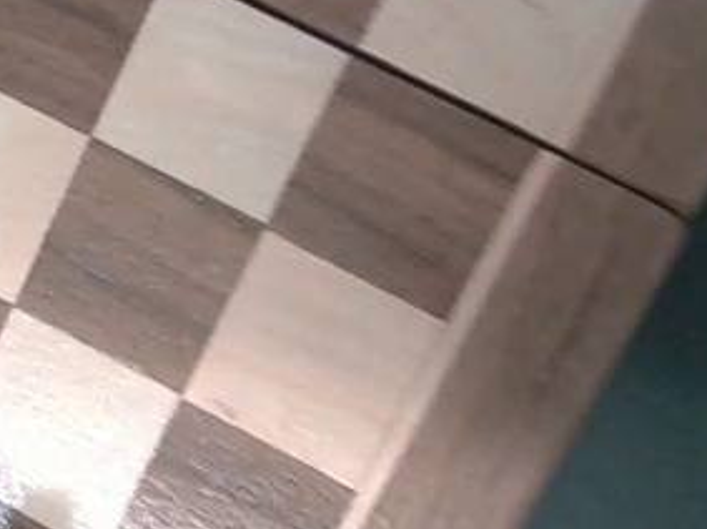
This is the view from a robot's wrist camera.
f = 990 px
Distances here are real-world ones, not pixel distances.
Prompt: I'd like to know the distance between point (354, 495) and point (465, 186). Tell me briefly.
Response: About 0.05 m apart.

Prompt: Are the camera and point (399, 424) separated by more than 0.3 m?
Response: nope

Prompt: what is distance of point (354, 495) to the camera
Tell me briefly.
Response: Roughly 0.15 m from the viewpoint.

